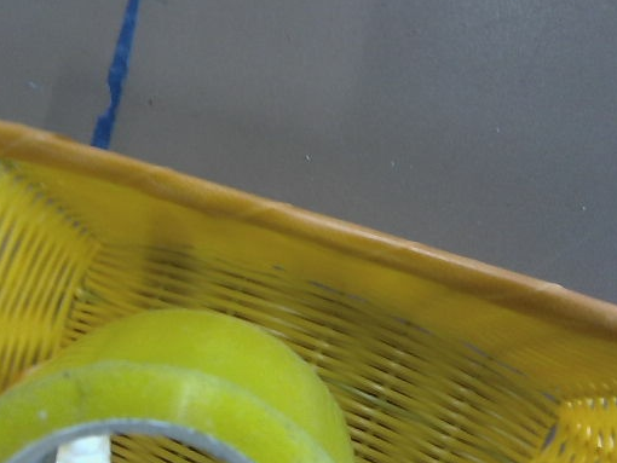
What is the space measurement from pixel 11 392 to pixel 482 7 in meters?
0.24

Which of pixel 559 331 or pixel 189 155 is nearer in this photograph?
pixel 559 331

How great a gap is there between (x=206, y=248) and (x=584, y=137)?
17.4 centimetres

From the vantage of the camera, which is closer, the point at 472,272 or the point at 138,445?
the point at 472,272

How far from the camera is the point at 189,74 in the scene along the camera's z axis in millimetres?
287

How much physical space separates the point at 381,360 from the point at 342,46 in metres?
0.15

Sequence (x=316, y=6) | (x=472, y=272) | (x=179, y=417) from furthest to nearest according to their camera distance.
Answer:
(x=316, y=6), (x=472, y=272), (x=179, y=417)

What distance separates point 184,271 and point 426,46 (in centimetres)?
15.6

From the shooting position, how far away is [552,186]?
0.25m

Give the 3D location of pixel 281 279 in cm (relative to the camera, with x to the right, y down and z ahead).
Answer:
(-1.3, 2.3, 26.0)

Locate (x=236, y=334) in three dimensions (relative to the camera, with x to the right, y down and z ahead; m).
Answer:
(-0.017, 0.025, 0.136)

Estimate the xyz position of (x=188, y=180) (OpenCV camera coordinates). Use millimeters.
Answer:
(-45, -19, 205)

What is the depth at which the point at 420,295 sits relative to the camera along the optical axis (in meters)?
0.21

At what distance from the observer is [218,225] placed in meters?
0.22

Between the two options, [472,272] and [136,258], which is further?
[136,258]

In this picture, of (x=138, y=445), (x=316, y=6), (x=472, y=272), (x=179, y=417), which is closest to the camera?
(x=179, y=417)

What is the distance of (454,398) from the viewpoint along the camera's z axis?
24.8 cm

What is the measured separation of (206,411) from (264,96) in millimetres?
197

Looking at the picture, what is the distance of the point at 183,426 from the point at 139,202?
128 mm

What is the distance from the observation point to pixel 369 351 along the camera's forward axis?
0.26 meters

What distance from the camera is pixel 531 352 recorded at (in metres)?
0.22

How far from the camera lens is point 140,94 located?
0.29 meters

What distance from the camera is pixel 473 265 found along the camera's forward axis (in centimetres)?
19.1
